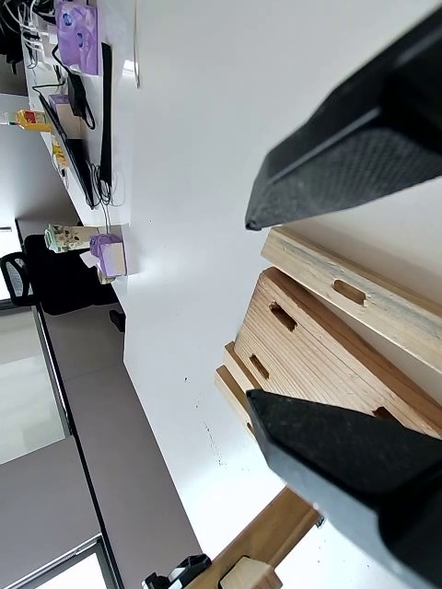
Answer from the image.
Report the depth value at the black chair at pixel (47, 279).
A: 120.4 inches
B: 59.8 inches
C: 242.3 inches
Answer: B
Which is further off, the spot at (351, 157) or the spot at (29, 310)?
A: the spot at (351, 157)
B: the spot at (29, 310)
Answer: B
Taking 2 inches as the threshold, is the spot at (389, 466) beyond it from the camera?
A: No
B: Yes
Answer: B
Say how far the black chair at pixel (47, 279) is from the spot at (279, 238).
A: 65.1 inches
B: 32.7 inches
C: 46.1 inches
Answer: A
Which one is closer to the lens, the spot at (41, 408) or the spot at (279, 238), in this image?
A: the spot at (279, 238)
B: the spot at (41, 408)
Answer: A
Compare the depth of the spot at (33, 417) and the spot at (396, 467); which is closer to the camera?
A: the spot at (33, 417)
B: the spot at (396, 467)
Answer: B
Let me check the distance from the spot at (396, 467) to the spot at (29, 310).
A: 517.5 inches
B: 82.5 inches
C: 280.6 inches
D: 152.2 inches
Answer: B
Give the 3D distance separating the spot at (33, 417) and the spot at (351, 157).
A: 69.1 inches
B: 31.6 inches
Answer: A
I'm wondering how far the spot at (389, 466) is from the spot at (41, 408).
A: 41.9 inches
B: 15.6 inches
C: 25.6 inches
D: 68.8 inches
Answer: D
